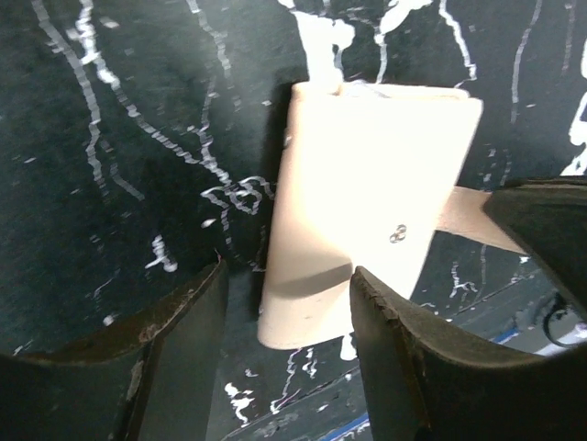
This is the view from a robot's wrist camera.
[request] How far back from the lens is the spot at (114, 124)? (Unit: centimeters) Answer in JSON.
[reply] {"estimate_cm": 10.6}
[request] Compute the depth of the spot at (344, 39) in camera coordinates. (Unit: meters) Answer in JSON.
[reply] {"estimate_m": 0.122}
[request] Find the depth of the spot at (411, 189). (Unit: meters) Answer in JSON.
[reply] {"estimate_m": 0.148}
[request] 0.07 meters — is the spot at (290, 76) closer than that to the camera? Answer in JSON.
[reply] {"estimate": false}
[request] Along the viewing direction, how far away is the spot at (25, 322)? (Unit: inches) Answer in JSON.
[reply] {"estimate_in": 4.9}
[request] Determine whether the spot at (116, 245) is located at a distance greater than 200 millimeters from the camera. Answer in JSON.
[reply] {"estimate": false}
